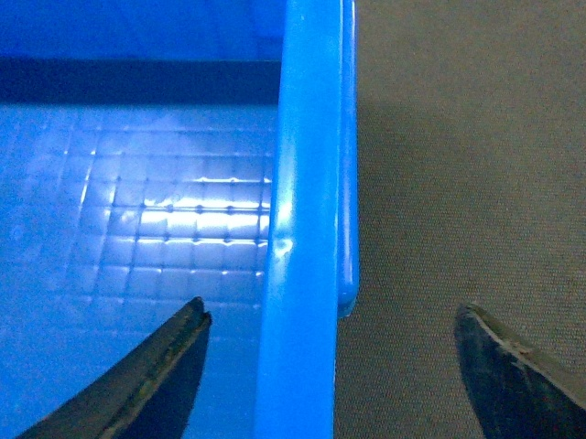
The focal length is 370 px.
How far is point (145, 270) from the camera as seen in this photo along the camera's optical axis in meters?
0.236

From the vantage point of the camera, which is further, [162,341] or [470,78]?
[470,78]

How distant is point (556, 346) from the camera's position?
0.703ft

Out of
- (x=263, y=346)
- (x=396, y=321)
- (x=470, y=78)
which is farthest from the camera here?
(x=470, y=78)

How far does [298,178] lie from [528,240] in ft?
0.710

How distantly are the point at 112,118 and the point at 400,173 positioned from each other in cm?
22.2

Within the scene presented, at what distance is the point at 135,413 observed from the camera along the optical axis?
0.210ft

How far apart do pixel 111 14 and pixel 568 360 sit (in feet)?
1.184

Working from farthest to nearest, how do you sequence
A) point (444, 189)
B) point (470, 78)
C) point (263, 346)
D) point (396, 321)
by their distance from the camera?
point (470, 78)
point (444, 189)
point (396, 321)
point (263, 346)

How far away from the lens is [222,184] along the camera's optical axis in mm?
255

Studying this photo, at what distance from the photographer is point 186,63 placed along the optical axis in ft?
0.934

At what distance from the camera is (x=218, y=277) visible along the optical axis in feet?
0.781

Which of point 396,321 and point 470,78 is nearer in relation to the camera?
point 396,321

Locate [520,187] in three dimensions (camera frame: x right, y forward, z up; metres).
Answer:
(0.152, 0.250, 0.027)

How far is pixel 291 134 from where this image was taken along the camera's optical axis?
0.084m

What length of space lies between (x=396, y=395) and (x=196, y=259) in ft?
0.481

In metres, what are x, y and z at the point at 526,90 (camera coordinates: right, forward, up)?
(0.174, 0.279, 0.105)

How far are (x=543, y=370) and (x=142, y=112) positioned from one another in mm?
294

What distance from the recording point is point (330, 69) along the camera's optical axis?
8.9 centimetres

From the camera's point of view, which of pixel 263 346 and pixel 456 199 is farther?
pixel 456 199

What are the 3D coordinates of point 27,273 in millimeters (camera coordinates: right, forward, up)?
(-184, 247, -32)

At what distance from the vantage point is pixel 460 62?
0.955 feet

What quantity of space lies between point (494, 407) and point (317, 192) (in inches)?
2.48
